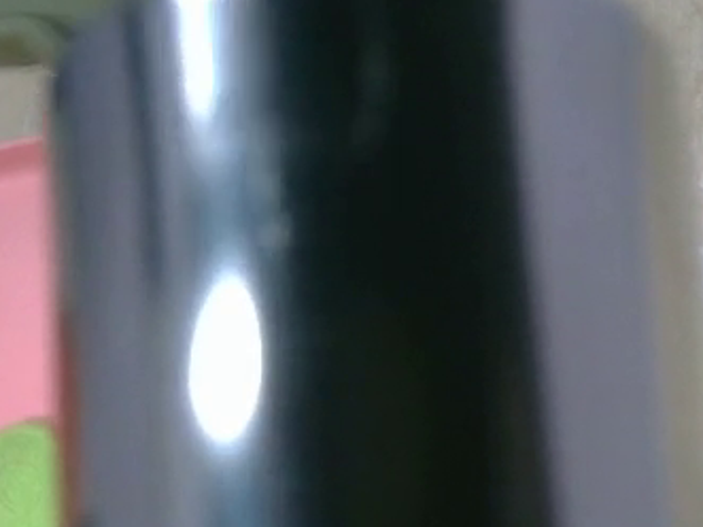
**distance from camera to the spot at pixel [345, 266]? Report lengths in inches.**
3.0 in

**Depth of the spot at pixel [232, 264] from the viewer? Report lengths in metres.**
0.078 m

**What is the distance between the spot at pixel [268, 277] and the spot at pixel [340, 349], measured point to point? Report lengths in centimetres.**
0.8 cm

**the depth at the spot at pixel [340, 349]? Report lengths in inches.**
2.9 in

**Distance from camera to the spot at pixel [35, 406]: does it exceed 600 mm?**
no

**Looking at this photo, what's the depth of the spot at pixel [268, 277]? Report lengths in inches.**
3.0 in

